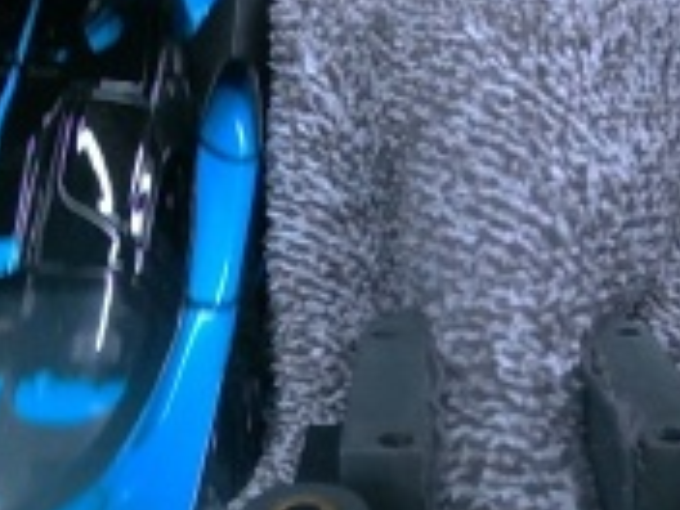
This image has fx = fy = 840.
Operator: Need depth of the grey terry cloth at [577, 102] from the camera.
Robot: Roughly 9.0 cm.
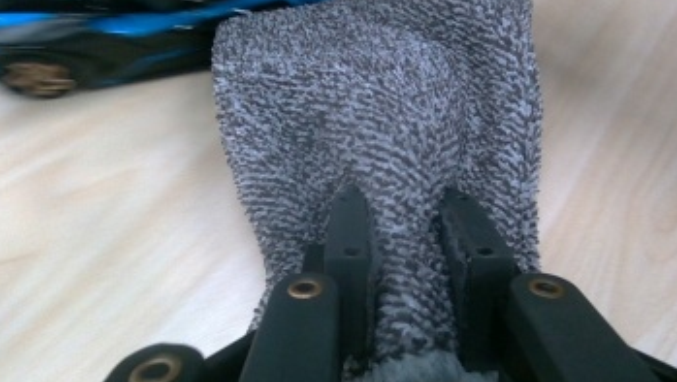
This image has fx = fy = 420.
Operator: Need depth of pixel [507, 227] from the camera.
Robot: Roughly 8.9 cm.
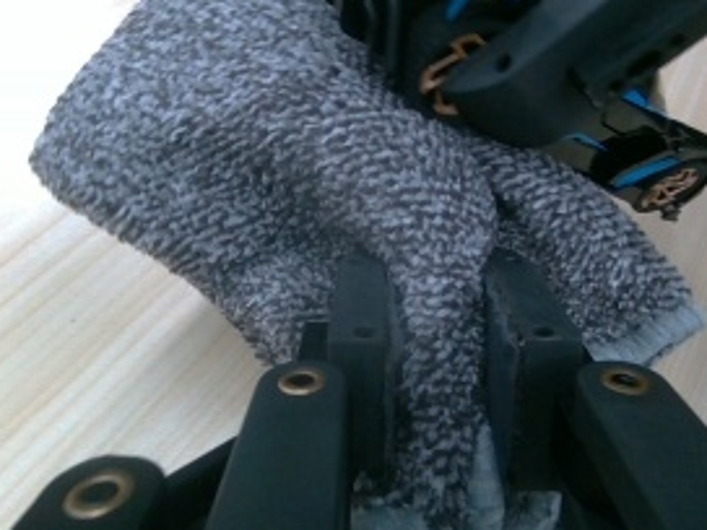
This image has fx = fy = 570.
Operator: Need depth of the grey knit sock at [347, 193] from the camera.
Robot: Roughly 9.2 cm.
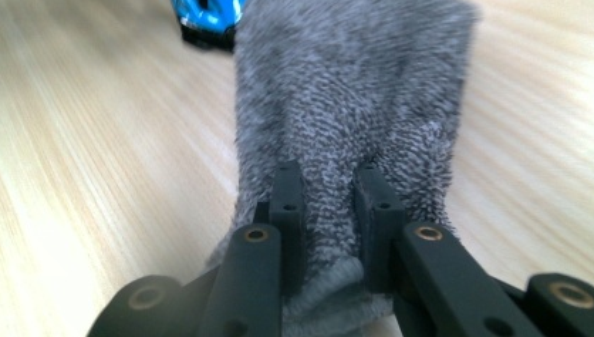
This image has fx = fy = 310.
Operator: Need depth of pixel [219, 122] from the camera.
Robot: Roughly 15.2 cm.
